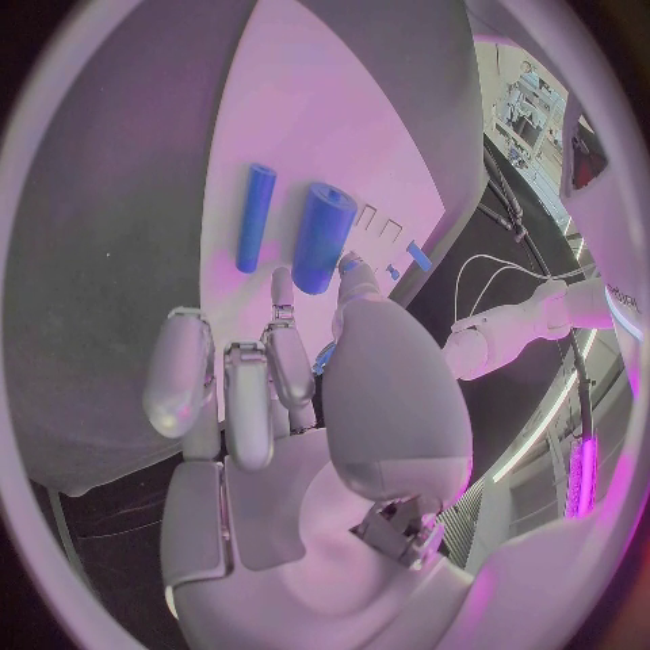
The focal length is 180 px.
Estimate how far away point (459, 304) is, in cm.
61.7
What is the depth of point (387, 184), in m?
0.15
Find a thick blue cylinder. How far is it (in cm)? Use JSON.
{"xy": [328, 215], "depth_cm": 9.8}
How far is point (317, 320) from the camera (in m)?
0.25
